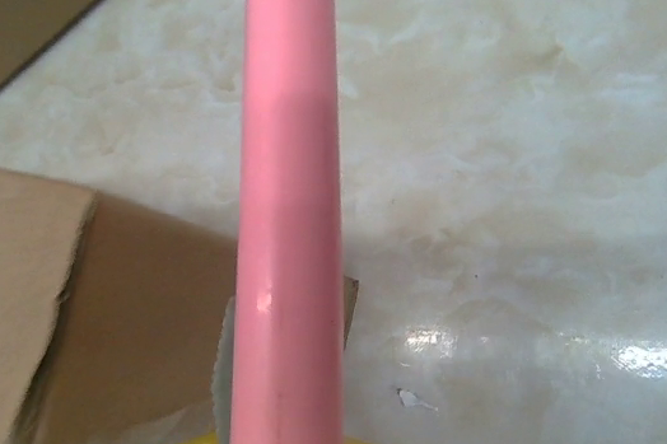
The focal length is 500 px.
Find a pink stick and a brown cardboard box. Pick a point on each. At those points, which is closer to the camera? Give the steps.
Pink stick: pixel (288, 395), depth ~ 5.3 cm
Brown cardboard box: pixel (42, 312), depth ~ 8.3 cm
Compare the depths: 5.3 < 8.3
Closer: pink stick
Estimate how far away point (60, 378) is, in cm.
8.5
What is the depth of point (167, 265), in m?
0.103
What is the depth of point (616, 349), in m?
0.186
